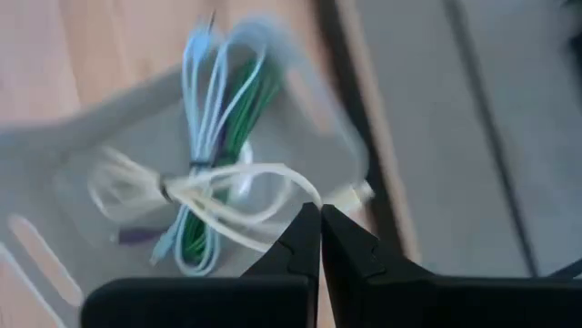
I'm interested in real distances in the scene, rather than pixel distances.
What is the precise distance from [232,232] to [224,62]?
12.6 centimetres

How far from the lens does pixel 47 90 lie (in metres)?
0.21

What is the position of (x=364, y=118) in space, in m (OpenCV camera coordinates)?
(0.075, -0.048, 0.305)

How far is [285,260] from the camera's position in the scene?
2.55 inches

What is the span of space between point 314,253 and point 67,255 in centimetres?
21.3

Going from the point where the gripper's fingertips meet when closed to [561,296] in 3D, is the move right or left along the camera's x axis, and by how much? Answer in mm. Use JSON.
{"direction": "right", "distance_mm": 22}

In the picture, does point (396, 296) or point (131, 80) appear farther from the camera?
point (131, 80)

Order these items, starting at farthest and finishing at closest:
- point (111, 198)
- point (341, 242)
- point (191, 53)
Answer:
point (111, 198)
point (191, 53)
point (341, 242)

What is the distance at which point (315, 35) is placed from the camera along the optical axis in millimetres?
295

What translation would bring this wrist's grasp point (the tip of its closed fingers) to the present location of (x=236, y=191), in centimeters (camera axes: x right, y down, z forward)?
(-5.6, 0.3, 13.5)

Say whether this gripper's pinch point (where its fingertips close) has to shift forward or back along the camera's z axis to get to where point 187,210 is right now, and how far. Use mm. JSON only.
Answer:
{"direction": "forward", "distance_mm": 105}

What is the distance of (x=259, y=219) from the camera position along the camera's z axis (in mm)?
247

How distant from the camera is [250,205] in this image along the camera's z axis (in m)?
0.25

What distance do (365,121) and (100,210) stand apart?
9.69 inches

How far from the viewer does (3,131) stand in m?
0.20

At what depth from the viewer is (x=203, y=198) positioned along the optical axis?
212 millimetres

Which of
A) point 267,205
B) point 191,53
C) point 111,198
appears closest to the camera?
point 191,53

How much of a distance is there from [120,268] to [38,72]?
154 millimetres

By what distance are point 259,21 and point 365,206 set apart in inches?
8.01

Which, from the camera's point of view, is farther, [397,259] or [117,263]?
[117,263]

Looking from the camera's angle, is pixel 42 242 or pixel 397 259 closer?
pixel 397 259

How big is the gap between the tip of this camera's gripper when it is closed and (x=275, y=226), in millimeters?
149

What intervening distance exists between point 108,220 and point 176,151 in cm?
6.9

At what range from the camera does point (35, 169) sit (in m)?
0.20

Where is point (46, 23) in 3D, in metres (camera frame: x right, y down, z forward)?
(-0.183, -0.106, 0.218)

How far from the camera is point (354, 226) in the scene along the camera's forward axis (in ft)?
0.28

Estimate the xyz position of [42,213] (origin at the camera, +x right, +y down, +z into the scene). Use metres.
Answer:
(-0.171, 0.033, 0.201)
